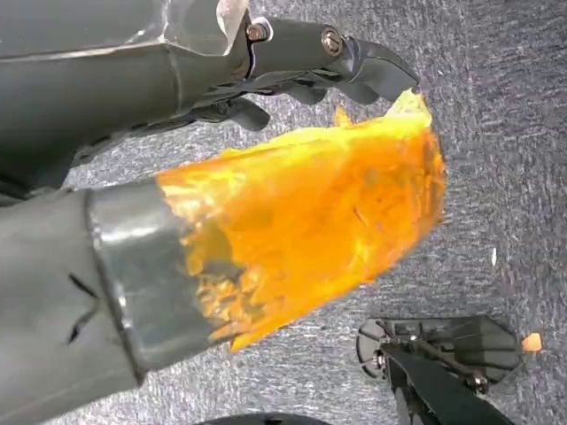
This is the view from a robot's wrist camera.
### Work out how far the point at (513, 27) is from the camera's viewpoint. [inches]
20.1 inches

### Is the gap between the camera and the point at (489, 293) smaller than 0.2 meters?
no

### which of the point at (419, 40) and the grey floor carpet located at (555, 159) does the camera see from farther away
the point at (419, 40)

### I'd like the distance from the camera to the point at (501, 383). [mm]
497 millimeters

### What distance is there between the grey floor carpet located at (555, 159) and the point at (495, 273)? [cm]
17.3 centimeters

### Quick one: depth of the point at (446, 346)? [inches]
20.6 inches

